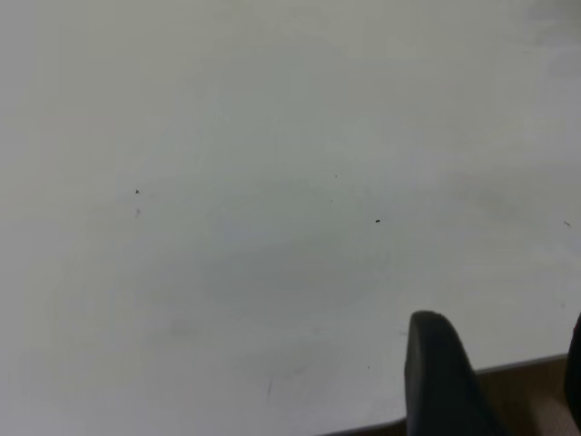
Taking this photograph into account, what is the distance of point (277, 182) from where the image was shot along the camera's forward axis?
1.609 feet

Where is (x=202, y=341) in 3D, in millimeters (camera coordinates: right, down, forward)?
(-72, 90, 428)

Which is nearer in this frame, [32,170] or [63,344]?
[63,344]

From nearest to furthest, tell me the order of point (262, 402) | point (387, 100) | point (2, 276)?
point (262, 402)
point (2, 276)
point (387, 100)

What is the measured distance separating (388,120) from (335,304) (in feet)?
0.612

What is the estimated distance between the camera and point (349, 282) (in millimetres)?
447

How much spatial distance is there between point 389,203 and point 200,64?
0.236 metres

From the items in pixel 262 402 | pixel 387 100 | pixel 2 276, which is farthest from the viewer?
pixel 387 100

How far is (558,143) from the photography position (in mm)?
501

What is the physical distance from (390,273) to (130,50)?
1.125 feet

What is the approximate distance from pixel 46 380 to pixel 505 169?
0.410 metres

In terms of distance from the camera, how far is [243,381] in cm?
41.4

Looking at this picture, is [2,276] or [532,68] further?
[532,68]

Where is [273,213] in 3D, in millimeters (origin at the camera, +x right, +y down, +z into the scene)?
(-20, -10, 477)

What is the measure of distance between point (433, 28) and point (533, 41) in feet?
0.321

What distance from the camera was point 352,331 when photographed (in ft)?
1.407

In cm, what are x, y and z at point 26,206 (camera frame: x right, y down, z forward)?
(-23.3, -1.6, 48.5)

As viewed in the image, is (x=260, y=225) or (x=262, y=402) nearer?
(x=262, y=402)

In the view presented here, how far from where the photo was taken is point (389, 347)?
0.423 metres

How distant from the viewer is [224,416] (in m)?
0.403

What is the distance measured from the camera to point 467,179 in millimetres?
487

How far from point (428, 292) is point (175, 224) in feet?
0.712

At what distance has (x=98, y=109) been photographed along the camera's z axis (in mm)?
530
